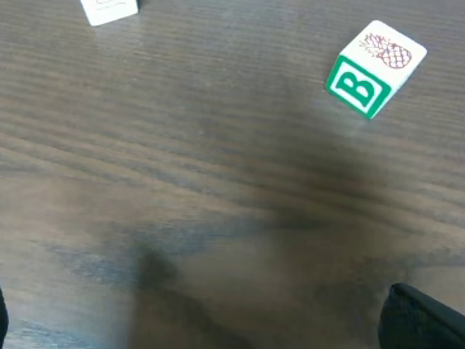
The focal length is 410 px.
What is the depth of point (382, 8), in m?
0.25
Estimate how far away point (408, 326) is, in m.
0.08
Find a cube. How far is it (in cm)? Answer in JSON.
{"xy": [380, 57], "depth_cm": 19.2}
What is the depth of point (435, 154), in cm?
20.3
